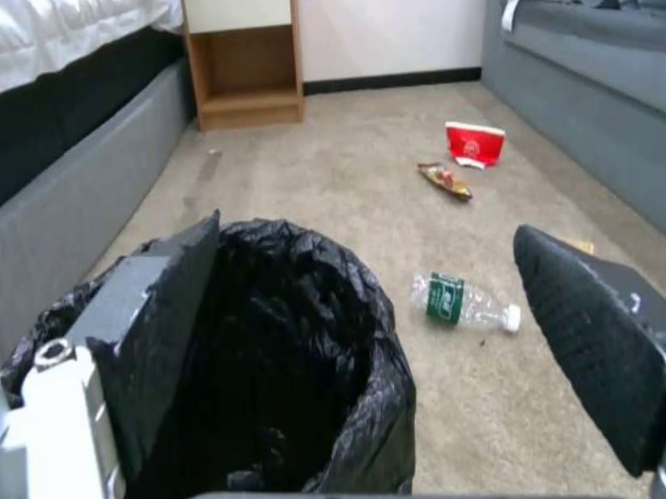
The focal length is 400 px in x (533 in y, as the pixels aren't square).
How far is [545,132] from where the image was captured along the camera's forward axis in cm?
125.6

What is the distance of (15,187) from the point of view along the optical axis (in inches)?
27.23

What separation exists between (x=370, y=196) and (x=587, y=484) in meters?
0.690

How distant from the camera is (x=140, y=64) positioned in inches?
47.44

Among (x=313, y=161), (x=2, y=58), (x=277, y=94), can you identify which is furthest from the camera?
(x=277, y=94)

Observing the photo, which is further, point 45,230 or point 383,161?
point 383,161

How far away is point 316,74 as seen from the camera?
178.2cm

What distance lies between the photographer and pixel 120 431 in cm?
8.5

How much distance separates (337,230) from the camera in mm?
938

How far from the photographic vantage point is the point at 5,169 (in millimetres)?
670

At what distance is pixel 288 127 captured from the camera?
149.6cm

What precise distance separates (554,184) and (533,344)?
0.527 meters

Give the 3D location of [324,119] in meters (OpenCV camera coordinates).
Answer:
(-0.033, -0.384, 1.536)

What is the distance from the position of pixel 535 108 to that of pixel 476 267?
748 millimetres

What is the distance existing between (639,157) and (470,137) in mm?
403

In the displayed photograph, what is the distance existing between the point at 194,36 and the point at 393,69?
0.862 meters

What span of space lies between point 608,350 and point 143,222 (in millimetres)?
1080

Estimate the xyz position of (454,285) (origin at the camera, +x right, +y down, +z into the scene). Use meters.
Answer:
(0.201, 0.043, 0.649)

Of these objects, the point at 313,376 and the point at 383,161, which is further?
the point at 383,161

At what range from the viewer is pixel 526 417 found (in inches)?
21.65

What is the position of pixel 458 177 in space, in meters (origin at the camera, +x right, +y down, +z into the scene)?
(0.353, -0.153, 1.100)

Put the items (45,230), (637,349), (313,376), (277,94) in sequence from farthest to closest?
(277,94)
(45,230)
(313,376)
(637,349)

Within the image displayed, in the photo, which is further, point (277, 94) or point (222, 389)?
point (277, 94)
